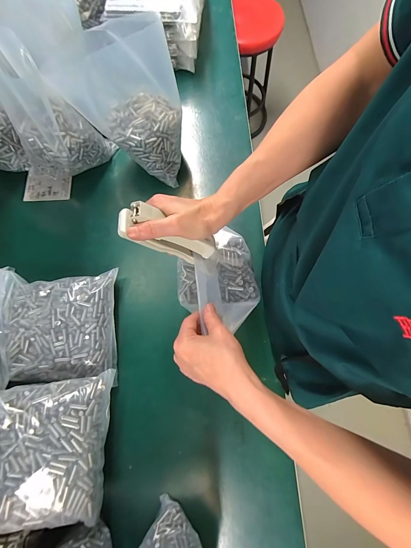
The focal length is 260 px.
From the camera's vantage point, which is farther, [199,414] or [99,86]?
[99,86]

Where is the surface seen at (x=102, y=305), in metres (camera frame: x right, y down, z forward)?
(-0.165, 0.052, 0.422)

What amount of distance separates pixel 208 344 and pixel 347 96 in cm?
27.8

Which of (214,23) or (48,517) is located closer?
(48,517)

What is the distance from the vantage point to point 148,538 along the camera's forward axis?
329mm

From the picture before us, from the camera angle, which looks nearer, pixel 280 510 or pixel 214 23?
pixel 280 510

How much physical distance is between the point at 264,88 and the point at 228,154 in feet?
3.840

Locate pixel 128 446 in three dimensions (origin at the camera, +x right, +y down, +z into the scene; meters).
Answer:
(-0.116, 0.262, 0.387)

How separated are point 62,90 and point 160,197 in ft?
0.895

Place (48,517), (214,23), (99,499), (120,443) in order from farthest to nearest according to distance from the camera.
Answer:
1. (214,23)
2. (120,443)
3. (99,499)
4. (48,517)

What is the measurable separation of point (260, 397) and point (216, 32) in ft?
2.730

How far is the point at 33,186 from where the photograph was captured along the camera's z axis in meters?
0.541

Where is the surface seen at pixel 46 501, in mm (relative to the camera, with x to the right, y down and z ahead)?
(-180, 260, 292)

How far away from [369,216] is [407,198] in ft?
0.090

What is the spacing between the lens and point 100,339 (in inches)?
15.98

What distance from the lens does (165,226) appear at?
0.277 meters

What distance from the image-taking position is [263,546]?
0.338 meters

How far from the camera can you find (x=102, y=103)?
1.535 ft

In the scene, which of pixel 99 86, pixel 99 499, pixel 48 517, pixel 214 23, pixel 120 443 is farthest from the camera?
pixel 214 23

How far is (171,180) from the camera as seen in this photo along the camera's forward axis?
1.733 feet

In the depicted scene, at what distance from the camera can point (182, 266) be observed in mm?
385

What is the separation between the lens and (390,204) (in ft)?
0.461

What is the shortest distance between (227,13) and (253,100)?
0.843 meters
